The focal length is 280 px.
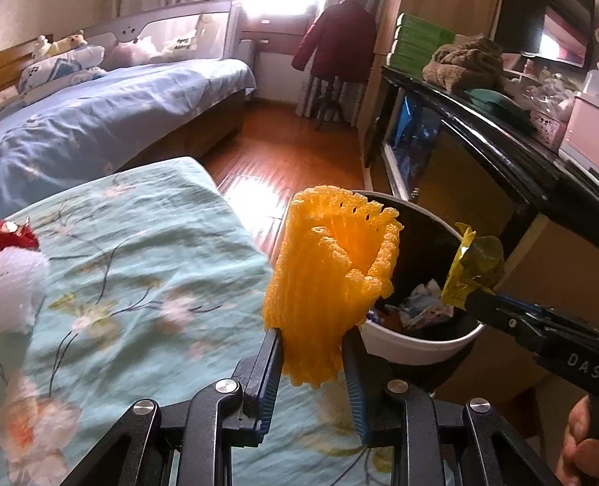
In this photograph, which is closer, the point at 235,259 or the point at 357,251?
the point at 357,251

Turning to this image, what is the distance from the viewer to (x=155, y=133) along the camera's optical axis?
79.2 cm

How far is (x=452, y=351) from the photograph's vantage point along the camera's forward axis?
0.178m

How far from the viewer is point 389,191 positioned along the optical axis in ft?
2.889

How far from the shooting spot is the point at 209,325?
192 millimetres

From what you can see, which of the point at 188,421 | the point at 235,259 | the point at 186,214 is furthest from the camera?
the point at 186,214

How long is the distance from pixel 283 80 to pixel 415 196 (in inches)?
86.95

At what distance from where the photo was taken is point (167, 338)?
0.579 ft

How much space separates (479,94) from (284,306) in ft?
2.725

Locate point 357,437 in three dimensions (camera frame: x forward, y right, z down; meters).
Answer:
(0.142, 0.036, 0.122)

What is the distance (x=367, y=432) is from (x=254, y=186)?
1291mm

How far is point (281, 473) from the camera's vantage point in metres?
0.120

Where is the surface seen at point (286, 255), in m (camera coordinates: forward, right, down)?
(0.105, -0.005, 0.005)

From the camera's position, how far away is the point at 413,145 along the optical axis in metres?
0.815

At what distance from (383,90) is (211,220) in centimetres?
129.3

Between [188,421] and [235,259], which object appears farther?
[235,259]

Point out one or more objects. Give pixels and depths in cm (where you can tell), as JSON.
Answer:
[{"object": "red wrapper", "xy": [12, 237]}, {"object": "white foam net", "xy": [12, 292]}, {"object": "orange foam net", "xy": [327, 279]}, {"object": "bed cover", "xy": [121, 248], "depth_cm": 23.2}]

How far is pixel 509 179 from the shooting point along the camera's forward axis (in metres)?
0.281
